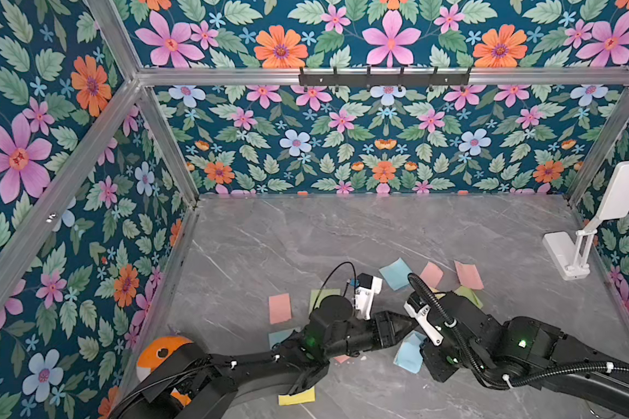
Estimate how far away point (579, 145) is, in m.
1.131
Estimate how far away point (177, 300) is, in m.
1.014
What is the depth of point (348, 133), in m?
1.099
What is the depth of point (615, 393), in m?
0.459
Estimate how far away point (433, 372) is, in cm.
65.3
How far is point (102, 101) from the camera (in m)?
0.862
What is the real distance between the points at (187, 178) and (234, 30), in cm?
49.1
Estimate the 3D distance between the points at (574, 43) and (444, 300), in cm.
71.2
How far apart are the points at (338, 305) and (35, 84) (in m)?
0.645
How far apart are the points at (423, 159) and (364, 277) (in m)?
0.514
